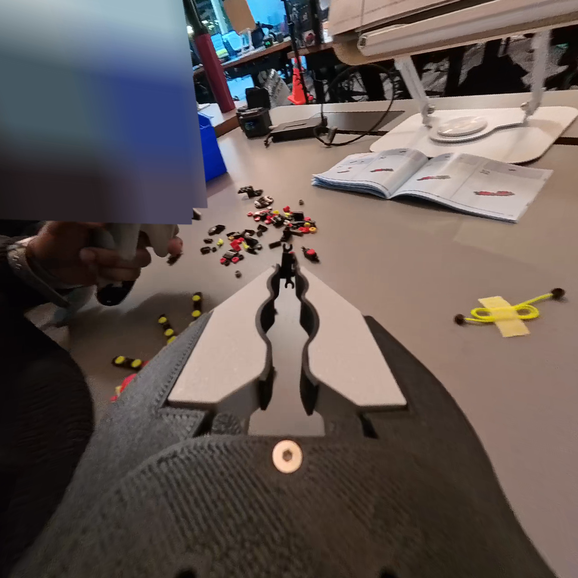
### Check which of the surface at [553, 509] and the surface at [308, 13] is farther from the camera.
the surface at [308, 13]

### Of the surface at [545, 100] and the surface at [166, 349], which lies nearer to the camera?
the surface at [166, 349]

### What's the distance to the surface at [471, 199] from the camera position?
26.3 centimetres

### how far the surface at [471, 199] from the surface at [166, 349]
32.3 centimetres

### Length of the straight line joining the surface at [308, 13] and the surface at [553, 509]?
238.6 centimetres

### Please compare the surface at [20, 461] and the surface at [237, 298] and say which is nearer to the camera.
the surface at [237, 298]

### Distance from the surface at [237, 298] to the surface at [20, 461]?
21.5 centimetres

